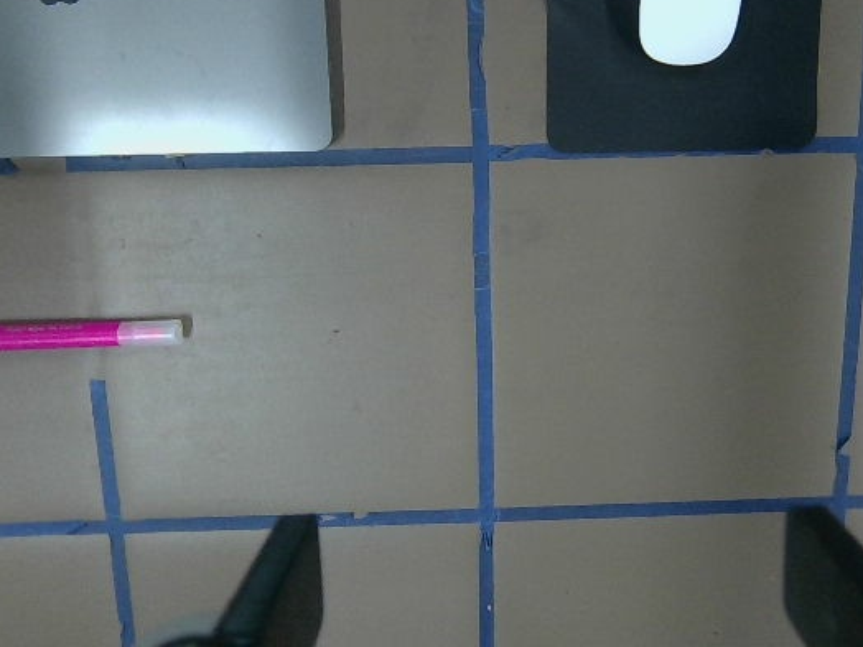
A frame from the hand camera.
Along the gripper frame's vertical axis, how far is the silver notebook at (145, 13) from where the gripper points (meters)? Round it.
The silver notebook at (145, 13) is 0.17m up.
The silver notebook at (145, 13): left or right of the hand?
Going by the photo, left.
Along the gripper's pointing direction, would the silver notebook at (145, 13) lie beyond a 0.4m advance? Return a boolean.
False
